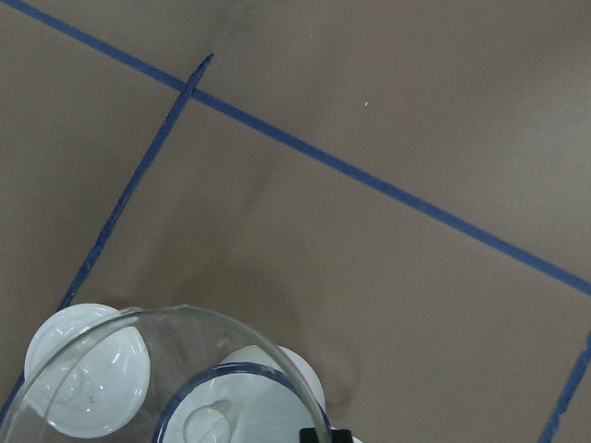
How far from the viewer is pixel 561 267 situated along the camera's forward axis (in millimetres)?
349

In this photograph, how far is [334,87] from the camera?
377 mm

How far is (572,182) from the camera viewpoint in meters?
0.356

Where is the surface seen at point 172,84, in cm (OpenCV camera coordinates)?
(-11.1, -12.5, 38.4)

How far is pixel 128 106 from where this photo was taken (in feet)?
1.264

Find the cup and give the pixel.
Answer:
(277, 365)

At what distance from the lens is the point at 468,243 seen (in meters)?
0.356

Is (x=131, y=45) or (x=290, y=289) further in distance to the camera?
(x=131, y=45)

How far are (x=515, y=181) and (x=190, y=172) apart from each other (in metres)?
0.276

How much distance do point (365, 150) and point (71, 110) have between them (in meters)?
0.266

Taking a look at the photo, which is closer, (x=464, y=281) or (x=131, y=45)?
(x=464, y=281)

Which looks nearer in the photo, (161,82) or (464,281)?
(464,281)

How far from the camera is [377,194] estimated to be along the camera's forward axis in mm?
364

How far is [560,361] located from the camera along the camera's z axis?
34.2 centimetres

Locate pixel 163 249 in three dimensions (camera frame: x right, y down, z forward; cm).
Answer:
(-11.4, 2.2, 37.1)

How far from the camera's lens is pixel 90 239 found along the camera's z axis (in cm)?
37.6

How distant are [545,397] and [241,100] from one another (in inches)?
13.83

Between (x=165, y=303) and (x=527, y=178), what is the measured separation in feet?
1.057
